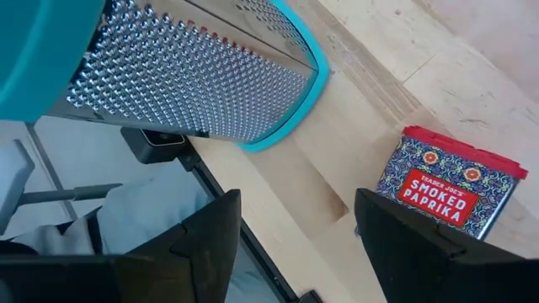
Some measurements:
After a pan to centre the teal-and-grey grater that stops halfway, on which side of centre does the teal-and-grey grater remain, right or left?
left
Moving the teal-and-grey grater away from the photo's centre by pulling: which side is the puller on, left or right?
left
